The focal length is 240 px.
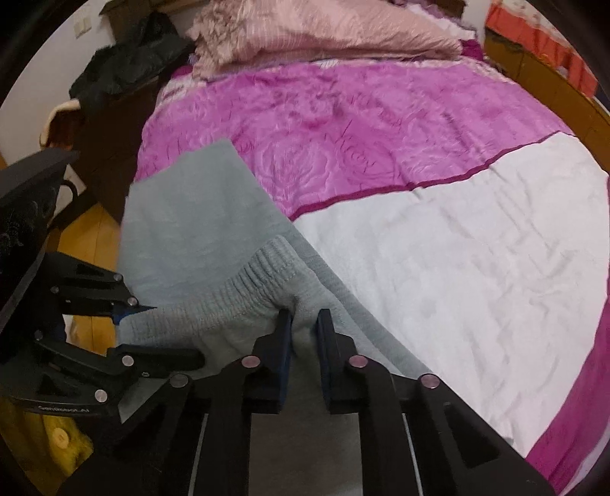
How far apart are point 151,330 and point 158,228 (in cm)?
10.6

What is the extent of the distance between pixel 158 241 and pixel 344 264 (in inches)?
6.20

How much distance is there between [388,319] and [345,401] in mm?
89

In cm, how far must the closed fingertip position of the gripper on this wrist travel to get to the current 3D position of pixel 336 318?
2.1

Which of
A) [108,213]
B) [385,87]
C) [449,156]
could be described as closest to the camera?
[449,156]

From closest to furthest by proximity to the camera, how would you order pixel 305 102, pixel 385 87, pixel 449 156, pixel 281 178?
pixel 281 178, pixel 449 156, pixel 305 102, pixel 385 87

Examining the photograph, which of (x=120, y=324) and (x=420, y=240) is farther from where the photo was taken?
(x=420, y=240)

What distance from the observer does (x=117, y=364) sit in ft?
0.266

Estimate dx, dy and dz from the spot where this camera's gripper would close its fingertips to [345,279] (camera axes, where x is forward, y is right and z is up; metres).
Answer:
(0.029, 0.027, 0.020)

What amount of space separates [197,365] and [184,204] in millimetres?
141

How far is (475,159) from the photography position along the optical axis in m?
0.236

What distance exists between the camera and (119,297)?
0.118 meters

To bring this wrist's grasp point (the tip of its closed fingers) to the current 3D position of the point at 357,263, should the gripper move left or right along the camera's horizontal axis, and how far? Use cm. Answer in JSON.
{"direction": "right", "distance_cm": 3.6}

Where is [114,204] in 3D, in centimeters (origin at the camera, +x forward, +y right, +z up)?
(70.4, -77.8, 21.0)

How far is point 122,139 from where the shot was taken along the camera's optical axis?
1.755 feet

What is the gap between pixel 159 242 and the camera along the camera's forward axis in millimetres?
176

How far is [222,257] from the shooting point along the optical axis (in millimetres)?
165

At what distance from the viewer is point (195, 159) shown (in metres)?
0.211

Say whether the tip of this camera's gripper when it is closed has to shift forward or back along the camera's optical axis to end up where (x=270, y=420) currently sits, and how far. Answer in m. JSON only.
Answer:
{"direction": "back", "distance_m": 0.019}

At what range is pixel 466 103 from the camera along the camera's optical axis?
0.317 metres

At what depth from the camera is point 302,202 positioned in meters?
0.192

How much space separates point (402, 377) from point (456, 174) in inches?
9.93

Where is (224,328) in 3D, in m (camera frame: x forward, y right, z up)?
(0.122, -0.046, -0.041)

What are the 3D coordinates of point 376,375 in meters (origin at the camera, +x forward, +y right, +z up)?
(0.070, 0.024, -0.041)

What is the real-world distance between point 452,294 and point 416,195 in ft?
0.340

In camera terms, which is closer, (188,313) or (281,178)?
(188,313)

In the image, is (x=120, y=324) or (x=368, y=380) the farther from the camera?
(x=120, y=324)
